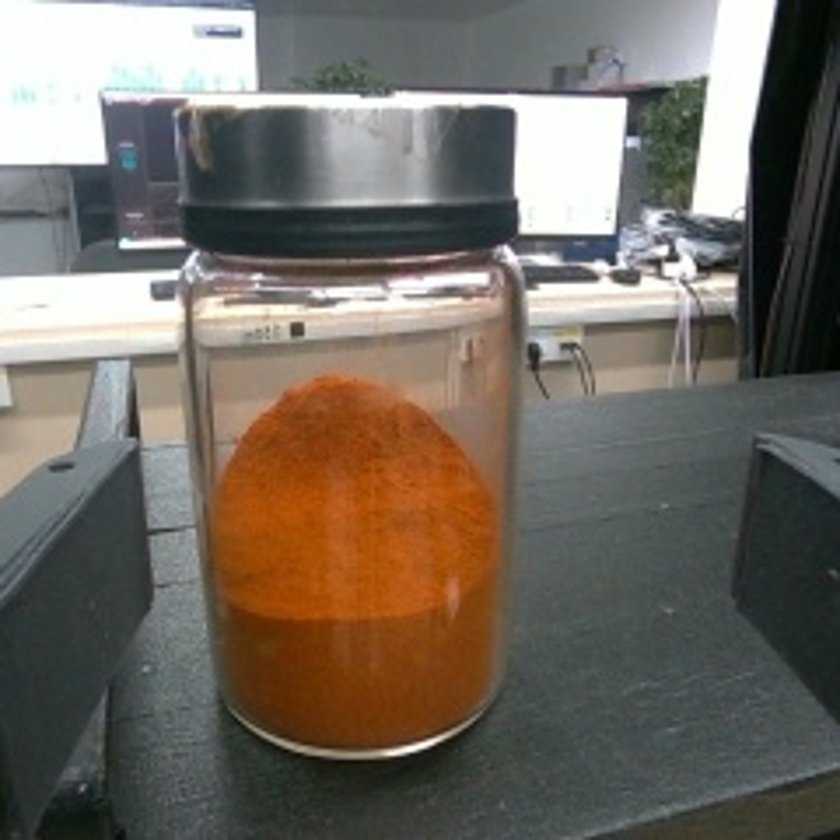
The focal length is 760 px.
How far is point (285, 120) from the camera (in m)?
0.127
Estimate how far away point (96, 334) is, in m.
1.348
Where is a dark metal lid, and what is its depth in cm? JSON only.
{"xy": [348, 208], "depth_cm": 12.9}
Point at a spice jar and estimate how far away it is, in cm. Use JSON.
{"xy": [351, 288], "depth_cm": 13.5}
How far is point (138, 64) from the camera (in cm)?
360.5
